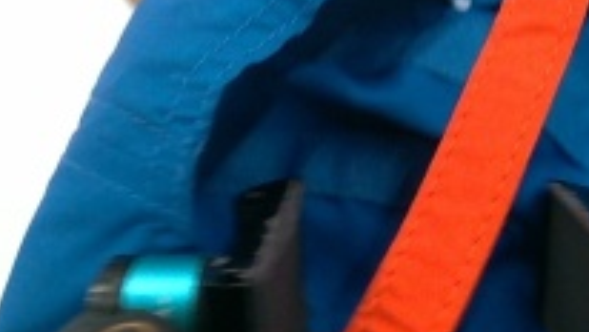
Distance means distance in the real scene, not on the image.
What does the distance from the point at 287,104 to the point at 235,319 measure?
0.141ft

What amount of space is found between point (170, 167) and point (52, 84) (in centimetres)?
6.8

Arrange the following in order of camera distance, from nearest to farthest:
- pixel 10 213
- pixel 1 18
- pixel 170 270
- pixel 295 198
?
pixel 170 270, pixel 295 198, pixel 10 213, pixel 1 18

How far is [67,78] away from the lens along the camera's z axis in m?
0.142

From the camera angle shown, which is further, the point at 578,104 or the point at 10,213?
the point at 10,213

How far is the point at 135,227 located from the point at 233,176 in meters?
0.020

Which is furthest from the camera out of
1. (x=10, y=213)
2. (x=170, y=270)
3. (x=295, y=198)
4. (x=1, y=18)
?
(x=1, y=18)

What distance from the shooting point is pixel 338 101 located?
10.1 centimetres

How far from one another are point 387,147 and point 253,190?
0.91 inches

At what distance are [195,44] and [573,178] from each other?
6.2cm

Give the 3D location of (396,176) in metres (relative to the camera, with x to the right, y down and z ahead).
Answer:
(0.017, 0.002, 0.101)

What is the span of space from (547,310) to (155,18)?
2.85 inches

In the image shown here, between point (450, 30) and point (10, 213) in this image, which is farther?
point (10, 213)

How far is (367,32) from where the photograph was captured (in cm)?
9.8

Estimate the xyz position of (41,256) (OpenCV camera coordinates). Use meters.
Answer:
(-0.035, 0.013, 0.090)

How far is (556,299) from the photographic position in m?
0.088

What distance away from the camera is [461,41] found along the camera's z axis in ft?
0.311

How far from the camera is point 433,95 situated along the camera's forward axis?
0.094m

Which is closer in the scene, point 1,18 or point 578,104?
point 578,104

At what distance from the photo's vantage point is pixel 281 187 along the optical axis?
99 mm

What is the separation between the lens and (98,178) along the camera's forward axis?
8.9 cm

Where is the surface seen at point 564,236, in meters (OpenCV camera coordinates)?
(0.040, 0.010, 0.088)

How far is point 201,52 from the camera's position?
9.0cm
